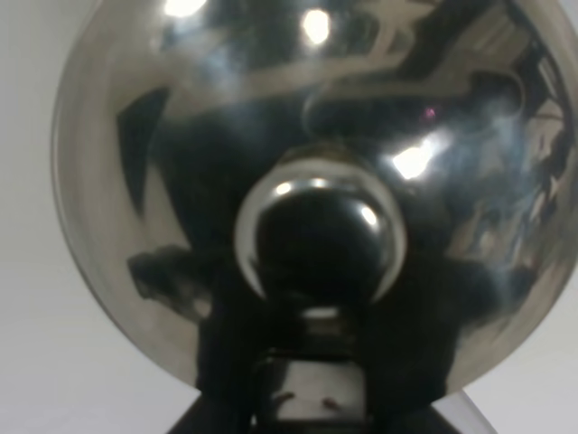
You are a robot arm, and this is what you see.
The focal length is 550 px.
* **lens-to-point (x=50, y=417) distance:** 37 centimeters.
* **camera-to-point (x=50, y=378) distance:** 37 centimeters.
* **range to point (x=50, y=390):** 37 centimeters.
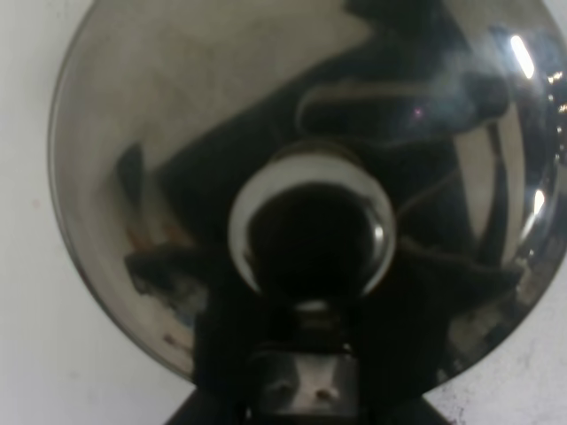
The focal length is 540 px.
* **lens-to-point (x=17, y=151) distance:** 20 centimeters.
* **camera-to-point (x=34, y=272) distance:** 21 centimeters.
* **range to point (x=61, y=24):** 18 centimeters.
